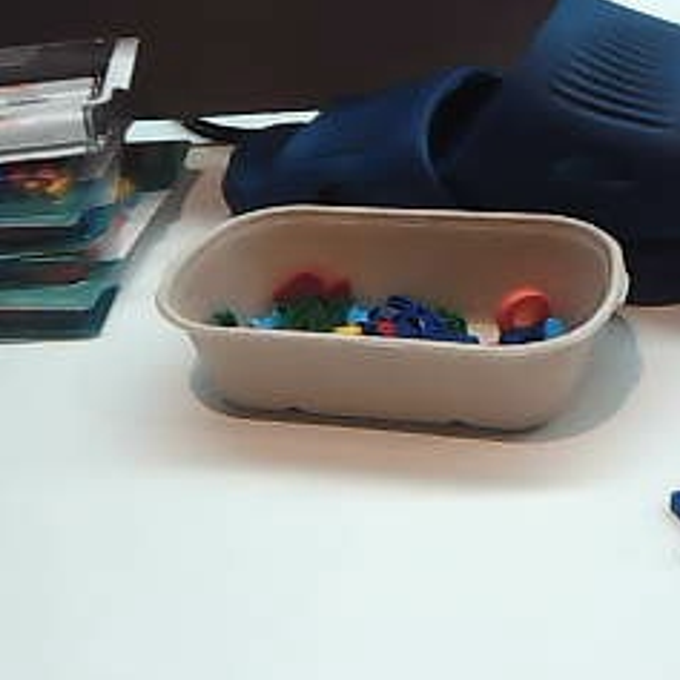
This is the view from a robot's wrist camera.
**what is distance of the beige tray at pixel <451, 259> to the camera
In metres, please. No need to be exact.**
~0.58 metres

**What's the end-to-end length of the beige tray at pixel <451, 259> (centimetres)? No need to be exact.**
~18 centimetres

